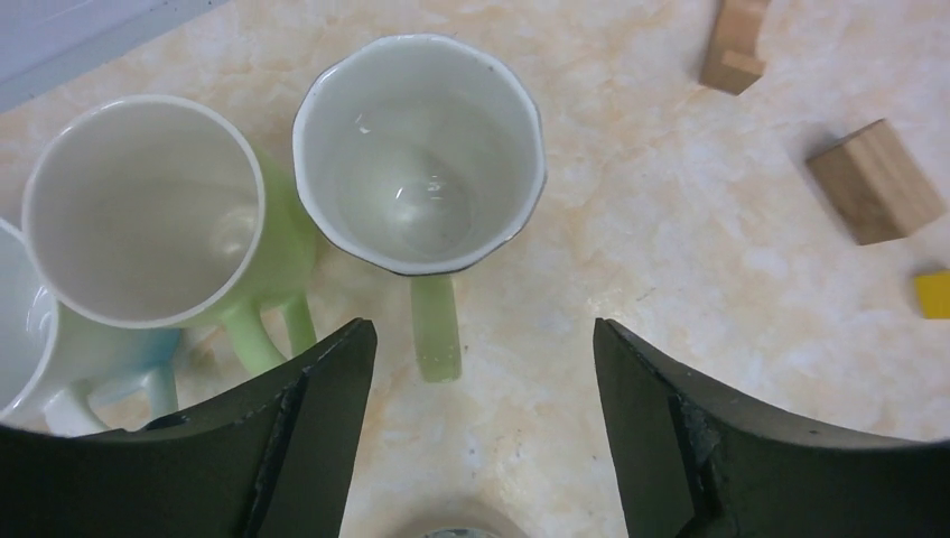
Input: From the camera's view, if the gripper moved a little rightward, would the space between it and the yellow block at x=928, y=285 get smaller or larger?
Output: Smaller.
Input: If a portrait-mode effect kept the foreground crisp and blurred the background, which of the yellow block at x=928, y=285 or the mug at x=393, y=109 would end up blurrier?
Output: The yellow block.
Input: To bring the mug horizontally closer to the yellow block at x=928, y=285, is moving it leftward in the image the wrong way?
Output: Yes.
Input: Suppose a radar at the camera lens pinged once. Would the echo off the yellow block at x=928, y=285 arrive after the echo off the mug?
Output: Yes.
